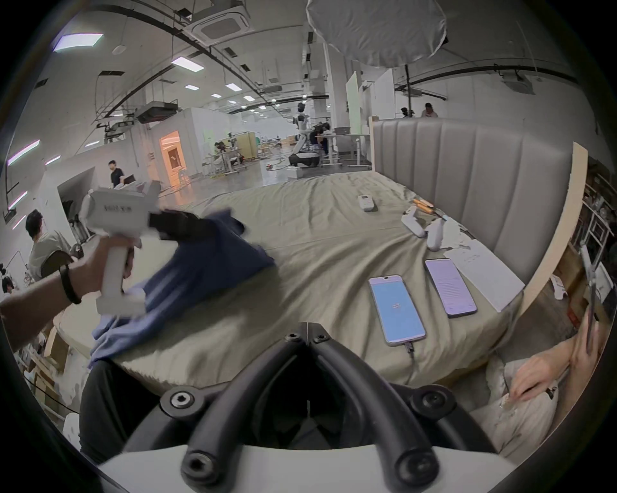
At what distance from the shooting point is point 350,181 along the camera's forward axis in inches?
37.66

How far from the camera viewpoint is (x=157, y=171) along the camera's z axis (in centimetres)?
539.0

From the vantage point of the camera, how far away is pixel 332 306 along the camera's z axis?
325mm

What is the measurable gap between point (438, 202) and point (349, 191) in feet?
1.346

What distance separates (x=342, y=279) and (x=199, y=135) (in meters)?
7.892

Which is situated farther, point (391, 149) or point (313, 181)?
point (313, 181)

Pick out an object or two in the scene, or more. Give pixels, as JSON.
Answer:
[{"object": "padded headboard", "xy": [467, 172]}]

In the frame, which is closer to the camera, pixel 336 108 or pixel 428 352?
pixel 428 352

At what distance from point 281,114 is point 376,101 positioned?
5.131 m

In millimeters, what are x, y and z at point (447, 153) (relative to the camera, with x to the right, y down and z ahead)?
(481, -322, 457)

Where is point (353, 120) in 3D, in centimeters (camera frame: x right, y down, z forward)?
(99.9, -278.6, 334.0)

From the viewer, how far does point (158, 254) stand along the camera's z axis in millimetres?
560

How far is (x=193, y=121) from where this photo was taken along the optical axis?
16.131 feet

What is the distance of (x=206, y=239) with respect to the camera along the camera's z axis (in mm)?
300

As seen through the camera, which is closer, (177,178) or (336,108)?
(336,108)

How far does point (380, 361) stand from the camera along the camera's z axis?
0.227m

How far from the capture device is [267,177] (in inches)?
149.49

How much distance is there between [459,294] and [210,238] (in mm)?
510
